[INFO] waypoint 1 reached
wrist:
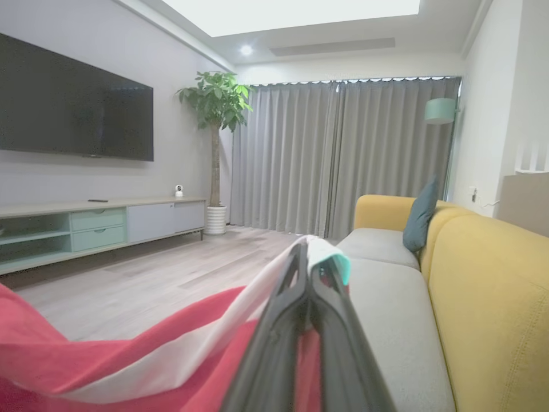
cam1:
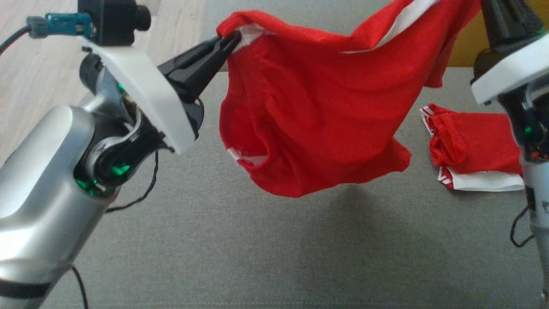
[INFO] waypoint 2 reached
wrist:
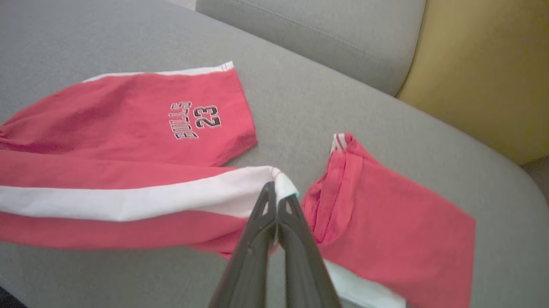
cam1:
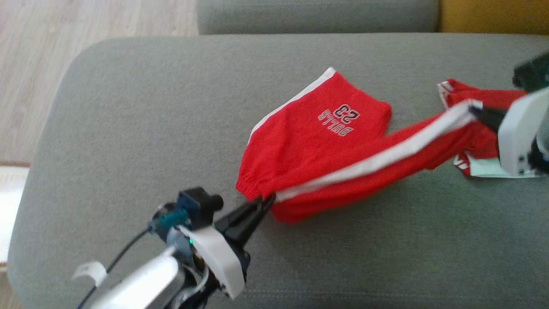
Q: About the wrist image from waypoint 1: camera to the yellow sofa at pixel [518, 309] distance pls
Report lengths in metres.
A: ~0.43 meters
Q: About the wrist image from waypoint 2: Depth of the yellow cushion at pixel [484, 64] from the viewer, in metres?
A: ~0.33 meters
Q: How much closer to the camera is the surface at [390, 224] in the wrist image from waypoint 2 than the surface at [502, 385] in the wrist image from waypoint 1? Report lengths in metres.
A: 0.18 meters
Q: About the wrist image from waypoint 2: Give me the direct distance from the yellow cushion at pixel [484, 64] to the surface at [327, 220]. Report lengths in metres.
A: ~0.38 meters
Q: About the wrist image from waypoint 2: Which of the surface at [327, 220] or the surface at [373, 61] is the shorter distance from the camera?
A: the surface at [327, 220]
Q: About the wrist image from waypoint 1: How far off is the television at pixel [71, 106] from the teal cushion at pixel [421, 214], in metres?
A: ~2.69 meters
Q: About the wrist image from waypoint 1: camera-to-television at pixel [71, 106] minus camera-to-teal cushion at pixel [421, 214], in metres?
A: ~0.69 meters
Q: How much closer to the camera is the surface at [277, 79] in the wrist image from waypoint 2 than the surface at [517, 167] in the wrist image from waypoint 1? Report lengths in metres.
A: 1.01 meters
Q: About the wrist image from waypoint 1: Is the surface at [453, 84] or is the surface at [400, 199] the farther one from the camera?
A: the surface at [453, 84]
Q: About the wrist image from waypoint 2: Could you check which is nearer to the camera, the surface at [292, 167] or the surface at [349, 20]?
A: the surface at [292, 167]
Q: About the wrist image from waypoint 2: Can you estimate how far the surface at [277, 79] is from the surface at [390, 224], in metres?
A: ~0.27 meters
